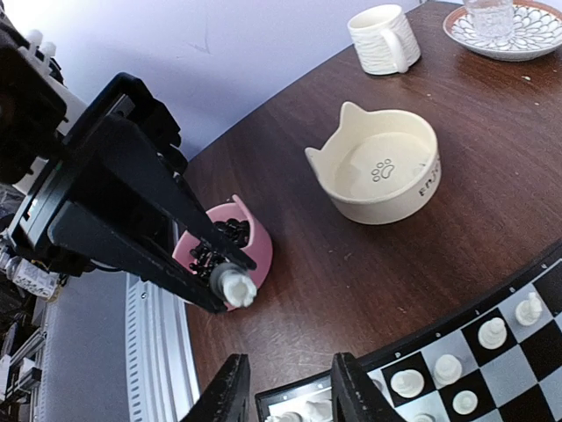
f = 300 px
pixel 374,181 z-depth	0.296 m
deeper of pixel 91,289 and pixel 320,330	Pixel 91,289
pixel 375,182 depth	0.296 m
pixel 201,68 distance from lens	0.539 m
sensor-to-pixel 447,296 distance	0.203 m
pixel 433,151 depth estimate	0.244 m
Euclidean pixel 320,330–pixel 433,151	0.189 m
